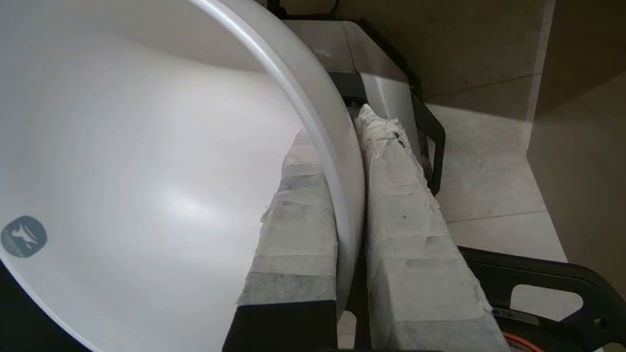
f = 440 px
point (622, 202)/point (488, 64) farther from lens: Point (488, 64)
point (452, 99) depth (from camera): 1041 mm
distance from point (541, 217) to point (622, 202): 672 mm
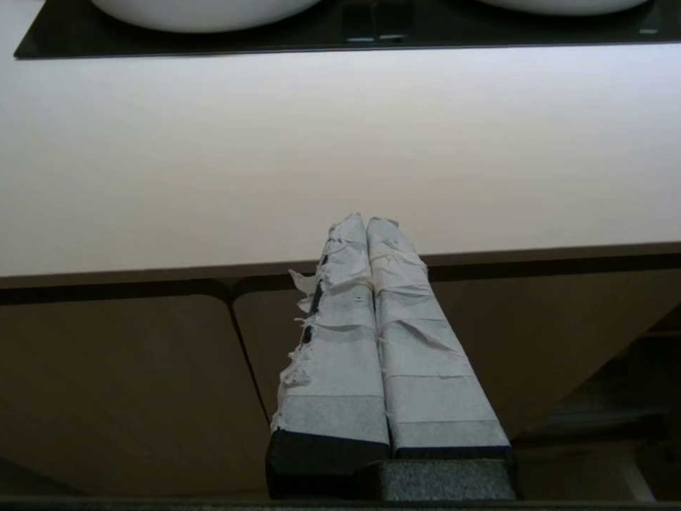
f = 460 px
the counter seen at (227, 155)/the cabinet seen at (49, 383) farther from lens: The cabinet
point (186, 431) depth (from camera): 626 mm
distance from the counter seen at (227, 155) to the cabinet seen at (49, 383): 304 mm
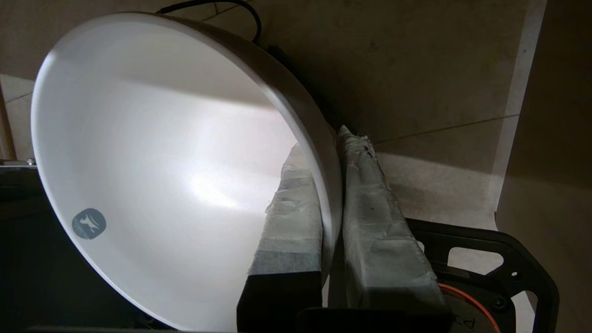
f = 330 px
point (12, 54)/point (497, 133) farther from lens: Point (12, 54)
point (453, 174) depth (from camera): 623 mm
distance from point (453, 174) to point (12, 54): 1134 mm
